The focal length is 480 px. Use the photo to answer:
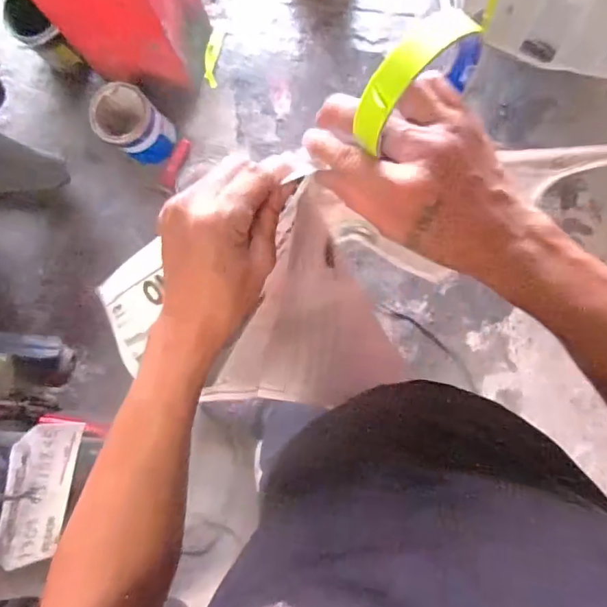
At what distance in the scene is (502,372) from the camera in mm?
1361

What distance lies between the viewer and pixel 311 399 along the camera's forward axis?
0.65m

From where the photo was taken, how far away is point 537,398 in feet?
4.38

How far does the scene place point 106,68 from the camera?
4.550 feet

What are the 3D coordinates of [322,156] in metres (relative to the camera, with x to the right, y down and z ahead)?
(0.013, -0.094, 0.301)

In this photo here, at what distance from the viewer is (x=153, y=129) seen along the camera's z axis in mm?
1306

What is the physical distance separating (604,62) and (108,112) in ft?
3.80

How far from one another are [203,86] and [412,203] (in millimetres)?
1340

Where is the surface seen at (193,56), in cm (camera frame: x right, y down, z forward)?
(-31.9, -72.7, 138.6)

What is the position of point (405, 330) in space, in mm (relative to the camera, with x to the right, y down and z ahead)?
(296, 72, 1371)

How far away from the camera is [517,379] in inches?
53.18

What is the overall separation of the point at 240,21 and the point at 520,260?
1.47 metres

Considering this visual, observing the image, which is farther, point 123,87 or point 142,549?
point 123,87

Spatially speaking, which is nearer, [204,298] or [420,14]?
[204,298]

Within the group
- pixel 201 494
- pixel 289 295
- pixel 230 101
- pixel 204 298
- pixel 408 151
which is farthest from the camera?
pixel 230 101

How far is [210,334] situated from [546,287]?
0.23m

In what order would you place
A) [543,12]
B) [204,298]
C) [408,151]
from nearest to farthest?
[408,151]
[204,298]
[543,12]

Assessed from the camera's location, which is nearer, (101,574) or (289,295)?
(101,574)

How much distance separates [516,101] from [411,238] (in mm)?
1317

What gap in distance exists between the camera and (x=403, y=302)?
135.1 centimetres

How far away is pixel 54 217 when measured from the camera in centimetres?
147.4

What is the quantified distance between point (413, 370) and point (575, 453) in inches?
18.55

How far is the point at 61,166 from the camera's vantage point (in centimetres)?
142.9
